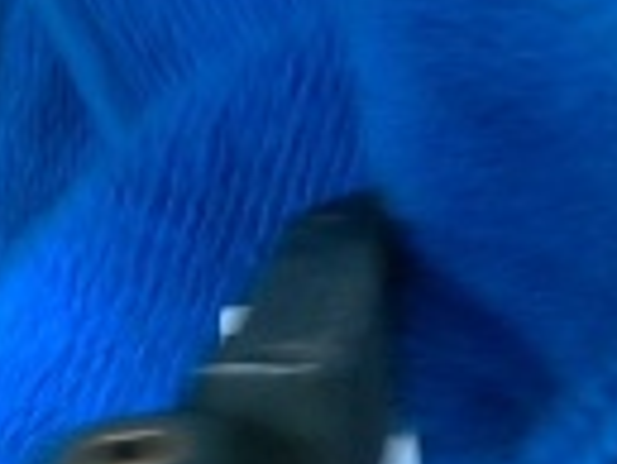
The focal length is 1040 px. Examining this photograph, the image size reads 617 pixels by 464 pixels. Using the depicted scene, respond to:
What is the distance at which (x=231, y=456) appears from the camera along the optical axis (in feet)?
0.229

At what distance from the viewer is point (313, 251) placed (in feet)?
0.297

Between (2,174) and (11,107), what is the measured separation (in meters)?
0.010

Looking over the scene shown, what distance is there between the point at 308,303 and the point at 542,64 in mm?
26

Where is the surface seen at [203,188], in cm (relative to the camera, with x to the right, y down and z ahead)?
(-1.0, -0.4, 10.8)

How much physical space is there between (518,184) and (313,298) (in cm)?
2.1

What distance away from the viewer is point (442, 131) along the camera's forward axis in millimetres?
90

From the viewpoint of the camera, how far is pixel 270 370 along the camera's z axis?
0.071m

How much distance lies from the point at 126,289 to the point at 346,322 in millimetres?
35

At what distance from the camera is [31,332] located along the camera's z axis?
10.9 cm

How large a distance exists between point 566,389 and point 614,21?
35 mm

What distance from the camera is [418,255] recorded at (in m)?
0.097

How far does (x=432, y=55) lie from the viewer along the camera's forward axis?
87 millimetres

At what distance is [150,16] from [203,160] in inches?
0.71

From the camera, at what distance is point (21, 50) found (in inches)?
6.32

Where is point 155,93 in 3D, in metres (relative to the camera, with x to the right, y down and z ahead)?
(-0.016, -0.015, 0.118)

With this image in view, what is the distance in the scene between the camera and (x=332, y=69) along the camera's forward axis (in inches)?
4.10

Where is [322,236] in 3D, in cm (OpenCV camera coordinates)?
(0.2, 0.0, 9.4)
